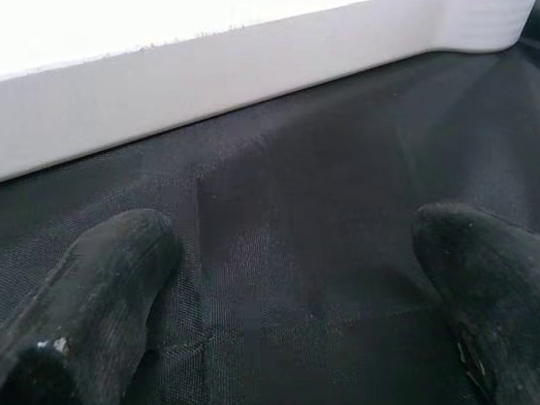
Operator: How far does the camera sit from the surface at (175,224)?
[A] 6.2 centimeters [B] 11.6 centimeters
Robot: [B]
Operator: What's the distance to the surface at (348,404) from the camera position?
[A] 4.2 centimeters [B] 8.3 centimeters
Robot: [B]
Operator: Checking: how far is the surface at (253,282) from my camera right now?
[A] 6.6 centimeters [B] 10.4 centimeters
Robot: [B]
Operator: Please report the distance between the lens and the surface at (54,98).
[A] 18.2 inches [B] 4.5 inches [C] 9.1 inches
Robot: [B]
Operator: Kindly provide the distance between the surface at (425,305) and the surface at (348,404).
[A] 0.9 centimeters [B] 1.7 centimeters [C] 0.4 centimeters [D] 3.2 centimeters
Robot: [D]
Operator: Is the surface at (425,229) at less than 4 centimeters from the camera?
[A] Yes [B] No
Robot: [B]
